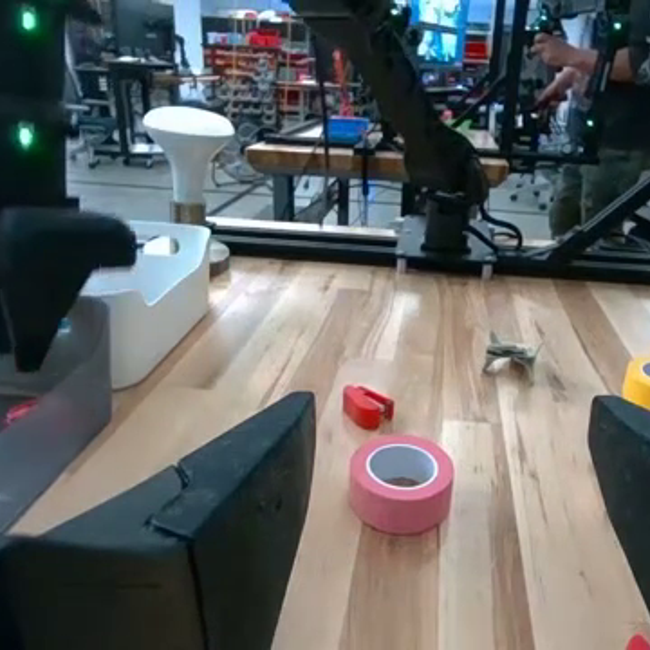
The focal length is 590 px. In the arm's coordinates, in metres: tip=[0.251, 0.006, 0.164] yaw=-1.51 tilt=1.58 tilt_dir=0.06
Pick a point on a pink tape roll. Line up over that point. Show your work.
Pink tape roll: pixel (403, 486)
Where the gripper would land: below the image
Offset right in the image ≈ -0.006 m
Offset up in the image ≈ 0.179 m
Image right, in the arm's axes = (cos(yaw), sin(yaw)) = (cos(-1.51), sin(-1.51)) = (0.061, -0.998)
Image up, in the arm's axes = (-sin(yaw), cos(yaw)) = (0.998, 0.061)
Move = offset right × image right + offset up × image up = -0.006 × (0.061, -0.998) + 0.179 × (0.998, 0.061) = (0.178, 0.017) m
New position = tip + move = (0.251, 0.006) + (0.178, 0.017) = (0.429, 0.023) m
Length of the move = √(0.178² + 0.017²) = 0.179 m
Lined up before moving (within 0.02 m)? 0.179 ≥ 0.02, so no
